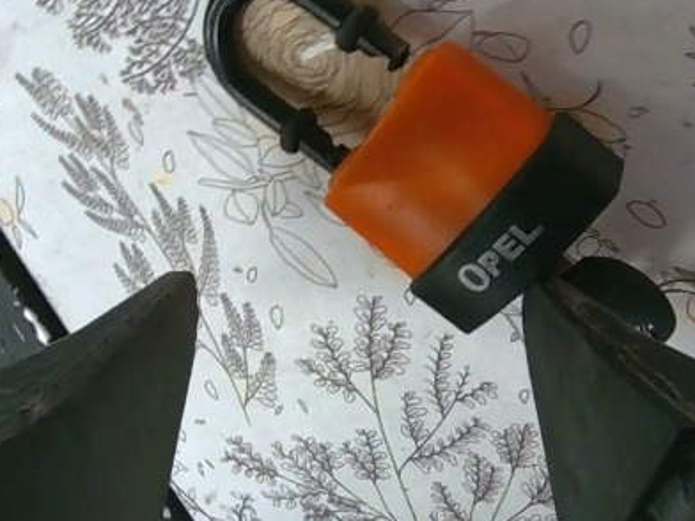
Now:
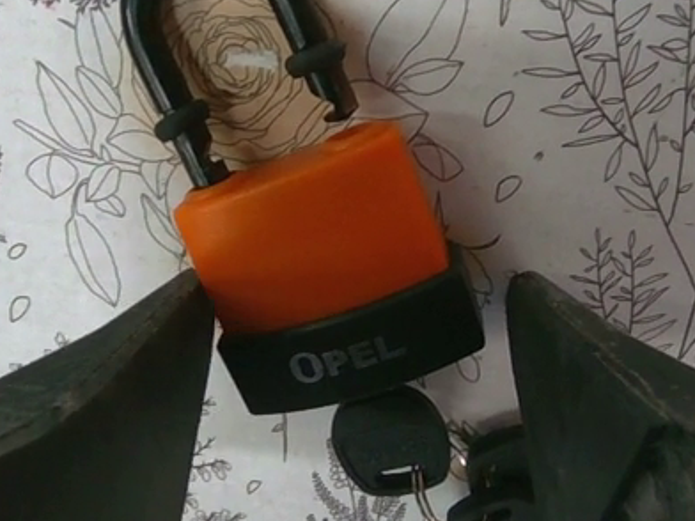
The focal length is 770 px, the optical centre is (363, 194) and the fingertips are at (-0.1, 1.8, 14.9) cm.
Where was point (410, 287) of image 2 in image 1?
[517, 167]
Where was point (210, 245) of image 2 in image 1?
[357, 213]
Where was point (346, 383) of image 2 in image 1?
[514, 276]
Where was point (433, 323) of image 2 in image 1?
[554, 194]
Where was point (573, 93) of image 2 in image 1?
out of view
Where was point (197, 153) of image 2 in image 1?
[317, 148]
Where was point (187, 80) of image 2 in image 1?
[281, 96]
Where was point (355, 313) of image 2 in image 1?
[484, 216]
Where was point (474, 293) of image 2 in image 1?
[605, 144]
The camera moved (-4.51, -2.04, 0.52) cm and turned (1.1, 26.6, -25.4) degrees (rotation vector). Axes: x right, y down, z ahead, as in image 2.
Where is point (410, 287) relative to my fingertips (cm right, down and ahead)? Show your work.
Same point in image 1: (517, 167)
Lens distortion: small
Without the rotation = (517, 167) rotated by (-1.1, -26.6, 25.4) degrees = (158, 171)
Parallax in x = 158 - 410 = -252 px
Pixels from centre = 158 - 363 = -205 px
Depth = (focal length * move right - pixels from centre * move ahead) / parallax = (770 * (-4.51) - (-205) * 0.52) / (-252) = (-3472.7 - (-106.6)) / (-252) = -3366.1 / (-252) = 13.4 cm
Right of the camera = (x - centre x) * depth / focal length = (410 - 363) * 13.4 / 770 = 0.8 cm
Down from the camera = (y - centre y) * depth / focal length = (287 - 194) * 13.4 / 770 = 1.6 cm
From the fingertips = (right, down, depth) - fingertips = (0.8, 1.6, 13.4) - (-0.1, 1.8, 14.9) = (0.9, -0.2, -1.5) cm
Between the fingers? maybe
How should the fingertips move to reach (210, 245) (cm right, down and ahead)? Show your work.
Same point in image 1: (357, 213)
Lens distortion: small
Without the rotation = (357, 213) rotated by (-1.1, -26.6, 25.4) degrees = (-30, 140)
Parallax in x = -30 - 210 = -240 px
Pixels from centre = -30 - 363 = -393 px
Depth = (focal length * move right - pixels from centre * move ahead) / parallax = (770 * (-4.51) - (-393) * 0.52) / (-240) = (-3472.7 - (-204.36)) / (-240) = -3268.34 / (-240) = 13.6 cm
Right of the camera = (x - centre x) * depth / focal length = (210 - 363) * 13.6 / 770 = -2.7 cm
Down from the camera = (y - centre y) * depth / focal length = (245 - 194) * 13.6 / 770 = 0.9 cm
From the fingertips = (right, down, depth) - fingertips = (-2.7, 0.9, 13.6) - (-0.1, 1.8, 14.9) = (-2.6, -0.9, -1.3) cm
Between the fingers? maybe
